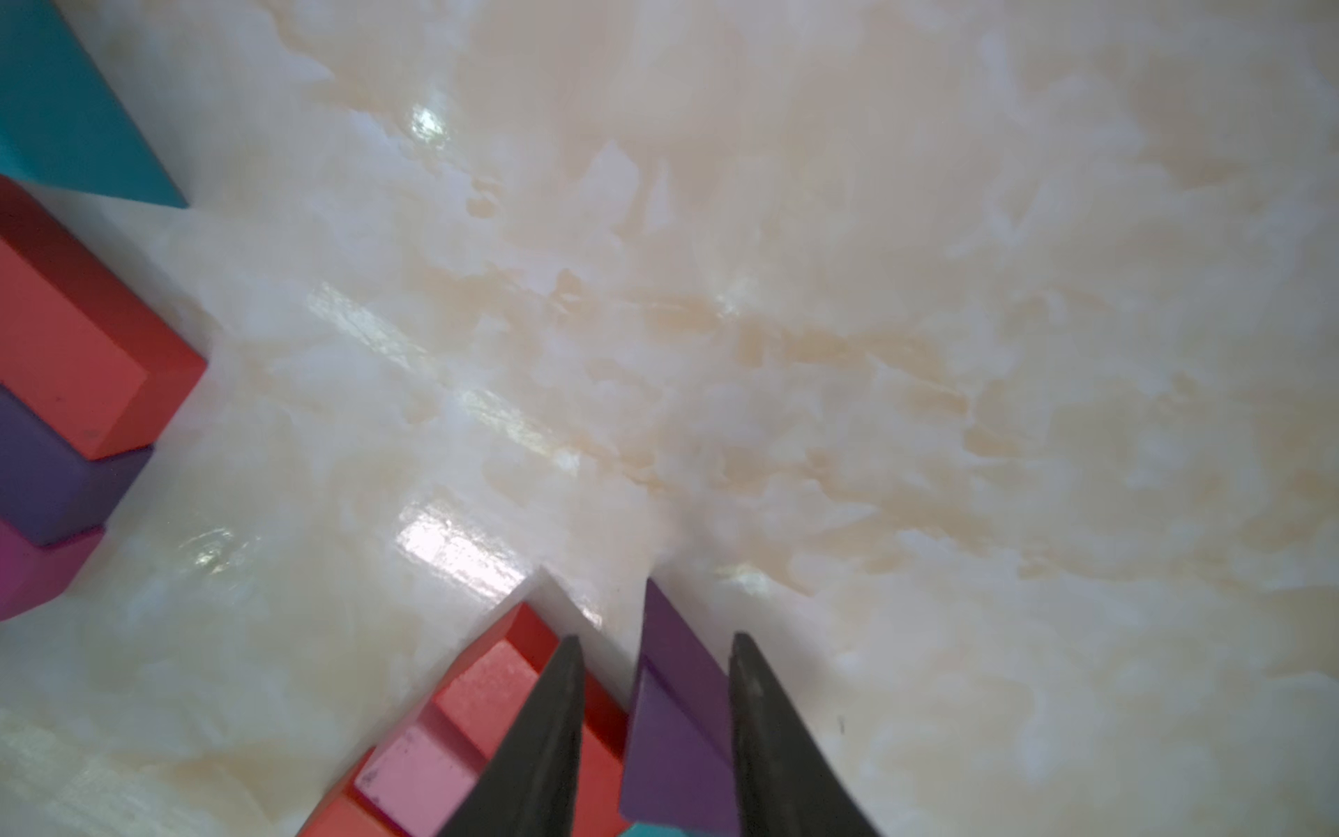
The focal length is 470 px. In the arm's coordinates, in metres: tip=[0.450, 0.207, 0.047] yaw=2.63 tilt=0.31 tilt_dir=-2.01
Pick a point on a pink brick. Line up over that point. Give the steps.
Pink brick: pixel (415, 780)
Where the gripper would land: (660, 575)
Offset right in the image ≈ -0.066 m
Offset up in the image ≈ -0.051 m
Image right, in the arm's axes = (cos(yaw), sin(yaw)) = (cos(2.63), sin(2.63)) = (-0.872, 0.490)
Image up, in the arm's axes = (-sin(yaw), cos(yaw)) = (-0.490, -0.872)
Move = offset right × image right + offset up × image up = -0.066 × (-0.872, 0.490) + (-0.051) × (-0.490, -0.872) = (0.083, 0.012) m
New position = tip + move = (0.450, 0.207) + (0.083, 0.012) = (0.533, 0.219) m
Distance to move = √(0.083² + 0.012²) = 0.084 m
Lined up before the move (within 0.02 m)? 0.084 ≥ 0.02, so no
